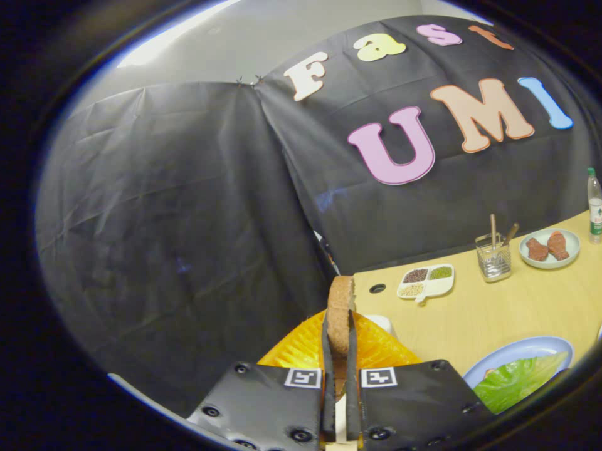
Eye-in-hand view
(1) Depth ordering question: the pale wooden counter at 500,313 in front of the white divided dish at 425,282 relative to the camera? Yes or no?
Solution: yes
(2) Depth ordering question: the spot at pixel 283,282 in front of the spot at pixel 362,291 relative to the camera? Yes or no?
Solution: no
(3) Depth ordering question: the spot at pixel 337,193 in front of the spot at pixel 384,139 relative to the camera? Yes or no?
Solution: no
(4) Depth ordering question: the spot at pixel 441,337 in front of the spot at pixel 396,380 relative to the camera? Yes or no?
Solution: no
(5) Checking: how far is the spot at pixel 229,170 from my camera right now? Use m. Round it.
Solution: 0.73
(6) Distance between the spot at pixel 396,380 and the pale wooden counter at 500,313 please
Use m. Round it.
Solution: 0.41
